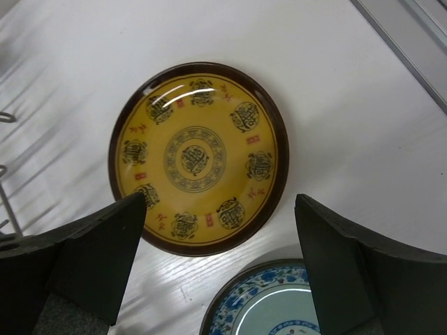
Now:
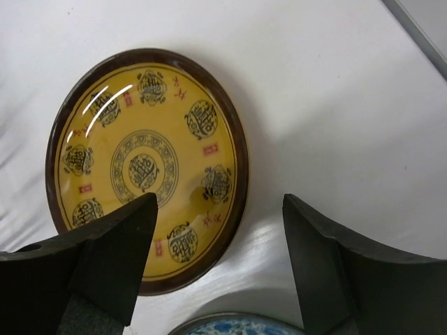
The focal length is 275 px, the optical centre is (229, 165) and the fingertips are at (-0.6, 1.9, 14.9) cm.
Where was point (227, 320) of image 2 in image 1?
[273, 269]
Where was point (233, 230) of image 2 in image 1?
[277, 199]
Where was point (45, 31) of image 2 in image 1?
[98, 46]
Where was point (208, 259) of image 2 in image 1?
[255, 224]
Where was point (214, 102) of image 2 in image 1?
[257, 103]
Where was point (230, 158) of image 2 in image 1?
[271, 145]
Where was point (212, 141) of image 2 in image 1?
[254, 133]
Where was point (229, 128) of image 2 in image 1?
[270, 122]
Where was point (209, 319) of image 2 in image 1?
[259, 269]
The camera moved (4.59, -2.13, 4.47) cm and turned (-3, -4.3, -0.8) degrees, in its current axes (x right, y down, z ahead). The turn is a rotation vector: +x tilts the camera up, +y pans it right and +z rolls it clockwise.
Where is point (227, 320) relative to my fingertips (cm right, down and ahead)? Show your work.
Match in image 1: (273, 269)
Lens distortion: small
Without the rotation = (273, 269) rotated by (3, 4.3, 0.8) degrees = (292, 255)
Disparity in x = 292 - 227 = 65 px
Pixels from centre = 292 - 229 = 63 px
Depth = (focal length × move right - pixels from centre × move ahead) / disparity = (275 × 4.59 - 63 × 4.47) / 65 = (1262.25 - 281.61) / 65 = 980.64 / 65 = 15.1 cm
Right of the camera = (x - centre x) × depth / focal length = (227 - 229) × 15.1 / 275 = -0.1 cm
Down from the camera = (y - centre y) × depth / focal length = (320 - 165) × 15.1 / 275 = 8.5 cm
From the fingertips = (right, down, depth) - fingertips = (-0.1, 8.5, 15.1) - (-0.6, 1.9, 14.9) = (0.5, 6.6, 0.2) cm
Would closing now pinch that exact spot? no
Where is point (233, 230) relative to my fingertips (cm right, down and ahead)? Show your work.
Match in image 1: (277, 199)
Lens distortion: small
Without the rotation = (277, 199) rotated by (3, 4.3, 0.8) degrees = (298, 186)
Disparity in x = 298 - 233 = 65 px
Pixels from centre = 298 - 229 = 69 px
Depth = (focal length × move right - pixels from centre × move ahead) / disparity = (275 × 4.59 - 69 × 4.47) / 65 = (1262.25 - 308.43) / 65 = 953.82 / 65 = 14.7 cm
Right of the camera = (x - centre x) × depth / focal length = (233 - 229) × 14.7 / 275 = 0.2 cm
Down from the camera = (y - centre y) × depth / focal length = (230 - 165) × 14.7 / 275 = 3.5 cm
From the fingertips = (right, down, depth) - fingertips = (0.2, 3.5, 14.7) - (-0.6, 1.9, 14.9) = (0.8, 1.6, -0.2) cm
Would closing now pinch that exact spot? yes
